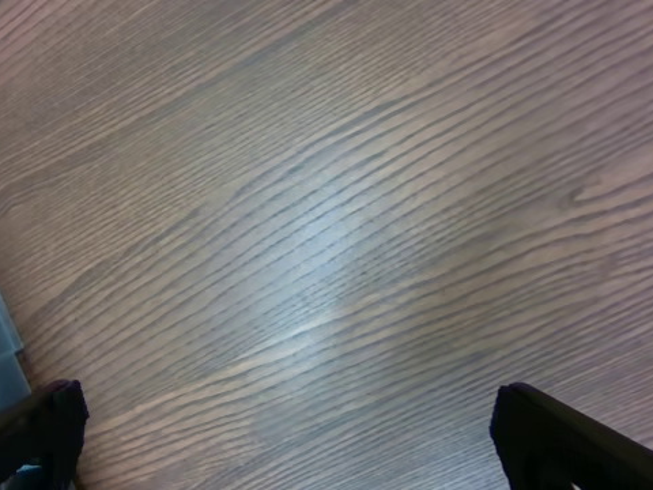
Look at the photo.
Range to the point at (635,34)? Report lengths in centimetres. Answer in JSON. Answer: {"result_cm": 31.9}
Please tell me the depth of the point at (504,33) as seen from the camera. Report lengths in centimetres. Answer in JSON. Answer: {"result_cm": 32.8}
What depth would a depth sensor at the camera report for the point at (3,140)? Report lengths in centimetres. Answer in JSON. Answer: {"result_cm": 36.6}
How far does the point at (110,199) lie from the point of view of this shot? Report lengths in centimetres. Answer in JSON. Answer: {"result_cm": 35.4}
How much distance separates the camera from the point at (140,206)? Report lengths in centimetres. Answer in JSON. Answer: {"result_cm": 35.1}
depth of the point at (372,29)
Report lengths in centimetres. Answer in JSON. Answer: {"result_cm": 33.7}
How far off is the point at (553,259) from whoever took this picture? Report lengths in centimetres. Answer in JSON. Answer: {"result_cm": 32.0}
